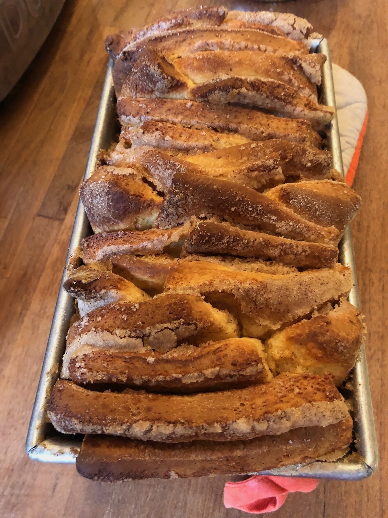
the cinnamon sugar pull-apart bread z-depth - 0.219 metres
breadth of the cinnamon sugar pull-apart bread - 0.108 metres
